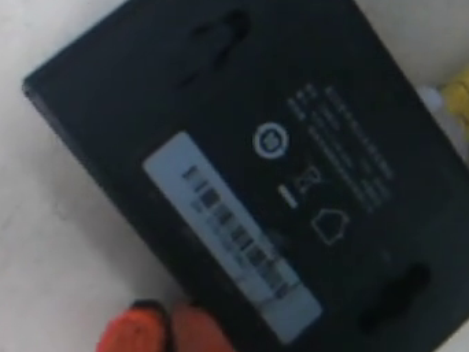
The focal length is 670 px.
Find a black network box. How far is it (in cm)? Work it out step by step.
Position in the image: (239, 110)
Endpoints: (170, 270), (410, 85)
Span in pixels = √((410 − 170)² + (270 − 85)²) = 303 px
Real span ≈ 5.0 cm
Depth = focal length × real span ÷ span in pixels = 670 × 5.0 ÷ 303 = 11.1 cm
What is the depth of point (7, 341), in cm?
12.0
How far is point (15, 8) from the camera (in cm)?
11.8
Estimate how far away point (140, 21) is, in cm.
10.3
